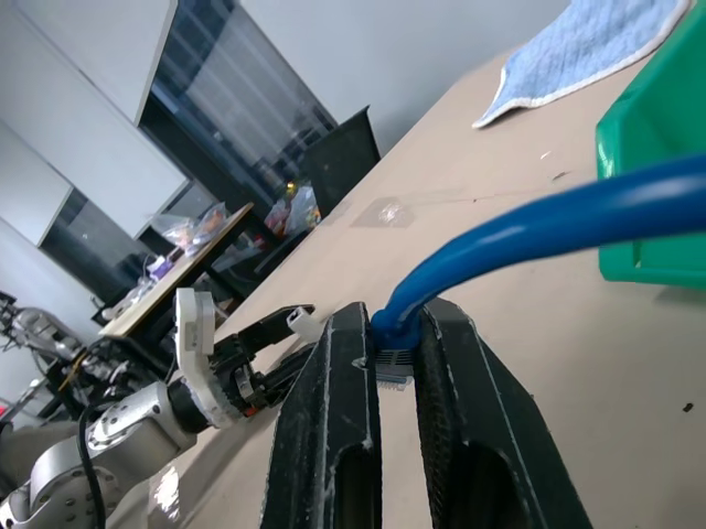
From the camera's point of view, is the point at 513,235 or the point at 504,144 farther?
the point at 504,144

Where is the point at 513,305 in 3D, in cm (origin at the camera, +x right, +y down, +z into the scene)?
(9.1, 2.3, 23.8)

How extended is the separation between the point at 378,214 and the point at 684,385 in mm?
408

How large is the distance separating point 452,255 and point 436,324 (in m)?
0.02

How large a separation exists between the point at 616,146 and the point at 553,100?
29.1cm

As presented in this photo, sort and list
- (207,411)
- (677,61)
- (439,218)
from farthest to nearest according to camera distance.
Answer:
1. (439,218)
2. (207,411)
3. (677,61)

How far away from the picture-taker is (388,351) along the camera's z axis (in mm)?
85

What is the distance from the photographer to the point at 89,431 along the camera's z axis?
331 millimetres

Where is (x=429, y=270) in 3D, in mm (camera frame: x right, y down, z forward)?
(12, 1, 64)

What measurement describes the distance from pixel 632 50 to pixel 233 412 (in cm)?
44.4

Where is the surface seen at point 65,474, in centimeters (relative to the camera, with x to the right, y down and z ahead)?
(-19.5, 14.6, 29.7)

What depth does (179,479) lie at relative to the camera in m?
0.38

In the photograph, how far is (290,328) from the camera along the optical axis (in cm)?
37.8

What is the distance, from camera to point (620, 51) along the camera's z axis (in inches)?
14.64

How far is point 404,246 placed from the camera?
0.41 metres

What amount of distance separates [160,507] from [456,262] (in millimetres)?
400

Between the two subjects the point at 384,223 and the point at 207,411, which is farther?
the point at 384,223

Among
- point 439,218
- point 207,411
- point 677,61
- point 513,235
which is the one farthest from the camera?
point 439,218

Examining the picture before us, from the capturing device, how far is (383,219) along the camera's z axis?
1.665 ft

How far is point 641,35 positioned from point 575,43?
71 millimetres

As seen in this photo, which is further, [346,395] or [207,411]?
[207,411]

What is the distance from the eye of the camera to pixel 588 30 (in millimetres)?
416

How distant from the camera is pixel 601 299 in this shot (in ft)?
0.66
